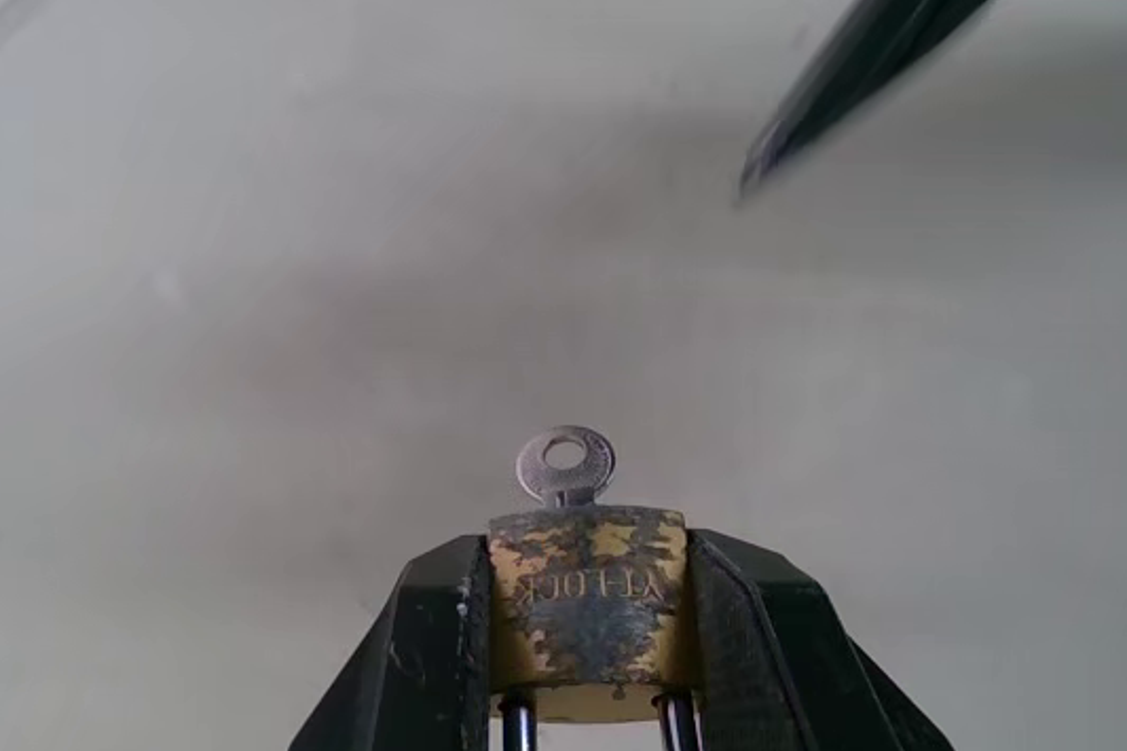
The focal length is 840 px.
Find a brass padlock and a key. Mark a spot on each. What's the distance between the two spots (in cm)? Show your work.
Brass padlock: at (588, 599), depth: about 9.1 cm
Key: at (565, 466), depth: about 10.9 cm
Offset across the image: about 1.5 cm
Depth offset = 10.9 - 9.1 = 1.8 cm
Total distance = sqrt(offset across the image^2 + depth offset^2) = sqrt(1.5^2 + 1.8^2) = 2.3 cm
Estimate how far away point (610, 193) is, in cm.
19.2
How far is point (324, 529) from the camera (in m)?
0.141
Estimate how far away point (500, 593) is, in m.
0.094
